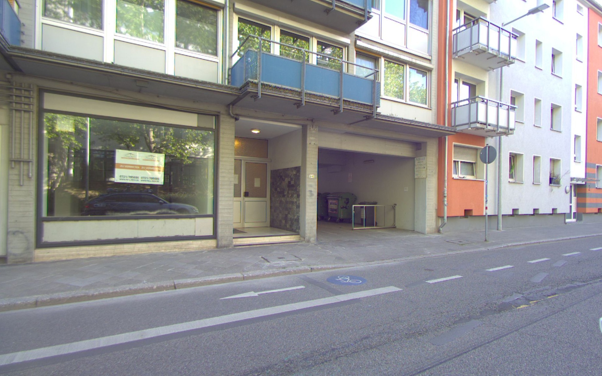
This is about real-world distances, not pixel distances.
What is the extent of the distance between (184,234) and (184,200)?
429 cm

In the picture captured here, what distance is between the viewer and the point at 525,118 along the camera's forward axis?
50.4 feet

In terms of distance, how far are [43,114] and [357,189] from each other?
12.2 metres

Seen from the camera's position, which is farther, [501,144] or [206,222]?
[501,144]

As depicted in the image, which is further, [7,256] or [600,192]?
[600,192]

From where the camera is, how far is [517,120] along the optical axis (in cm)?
1498

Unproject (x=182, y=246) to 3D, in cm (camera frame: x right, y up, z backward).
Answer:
(-289, -137, -783)

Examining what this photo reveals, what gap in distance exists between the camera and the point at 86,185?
17804 millimetres

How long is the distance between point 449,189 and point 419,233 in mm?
2299

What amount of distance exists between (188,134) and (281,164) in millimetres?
3099

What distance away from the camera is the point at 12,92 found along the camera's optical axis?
243 inches

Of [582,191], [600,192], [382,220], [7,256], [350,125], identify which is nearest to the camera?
[7,256]

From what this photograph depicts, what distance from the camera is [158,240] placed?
24.8 ft

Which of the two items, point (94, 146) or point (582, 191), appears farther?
point (582, 191)

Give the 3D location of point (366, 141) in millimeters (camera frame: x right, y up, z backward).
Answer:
(2337, 1594, -11351)

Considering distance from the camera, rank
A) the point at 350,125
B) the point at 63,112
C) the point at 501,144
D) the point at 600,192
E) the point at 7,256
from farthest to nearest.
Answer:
1. the point at 600,192
2. the point at 501,144
3. the point at 350,125
4. the point at 63,112
5. the point at 7,256

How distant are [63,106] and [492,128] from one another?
1338 cm

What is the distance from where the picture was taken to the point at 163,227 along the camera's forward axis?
7656 millimetres

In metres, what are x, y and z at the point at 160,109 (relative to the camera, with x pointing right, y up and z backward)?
(-3.30, 1.78, -7.59)

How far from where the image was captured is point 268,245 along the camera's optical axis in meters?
8.45

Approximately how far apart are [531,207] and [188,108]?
55.1ft

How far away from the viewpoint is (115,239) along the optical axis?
7147mm

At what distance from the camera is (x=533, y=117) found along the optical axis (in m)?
16.1
